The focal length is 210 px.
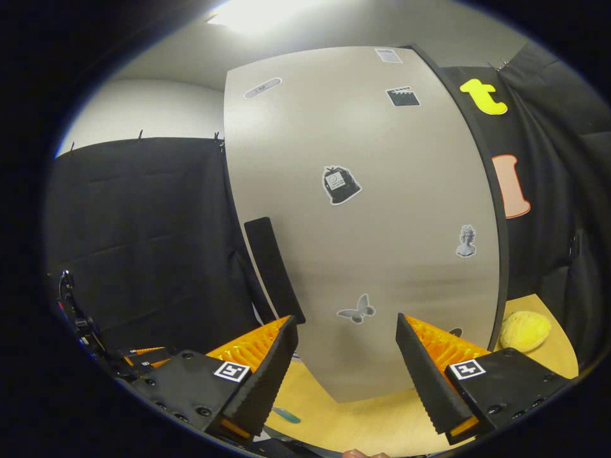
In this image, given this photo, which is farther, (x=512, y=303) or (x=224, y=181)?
(x=224, y=181)

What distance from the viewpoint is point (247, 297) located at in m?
0.933

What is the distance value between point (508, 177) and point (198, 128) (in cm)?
175.7

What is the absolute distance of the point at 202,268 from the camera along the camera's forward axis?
0.840m

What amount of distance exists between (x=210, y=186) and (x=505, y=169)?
1.394 meters

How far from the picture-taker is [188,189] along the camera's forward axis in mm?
878

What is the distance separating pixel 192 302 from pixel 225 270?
0.812 ft

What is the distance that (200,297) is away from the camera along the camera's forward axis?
2.603ft

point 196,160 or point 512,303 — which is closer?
point 512,303

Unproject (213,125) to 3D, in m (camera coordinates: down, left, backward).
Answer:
(-0.800, 0.683, -1.147)

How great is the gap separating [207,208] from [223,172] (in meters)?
0.252

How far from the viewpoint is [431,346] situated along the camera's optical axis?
0.079 m

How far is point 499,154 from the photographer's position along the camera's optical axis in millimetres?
506

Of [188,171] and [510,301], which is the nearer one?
[510,301]

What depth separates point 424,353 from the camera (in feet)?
0.245

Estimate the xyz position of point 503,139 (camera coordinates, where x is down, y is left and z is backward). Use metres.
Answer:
(-0.471, -0.823, -0.480)

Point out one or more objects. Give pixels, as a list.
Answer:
- bright ceiling light (249, 13)
- grey cabinet door (382, 242)

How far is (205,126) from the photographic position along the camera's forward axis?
111.4 centimetres
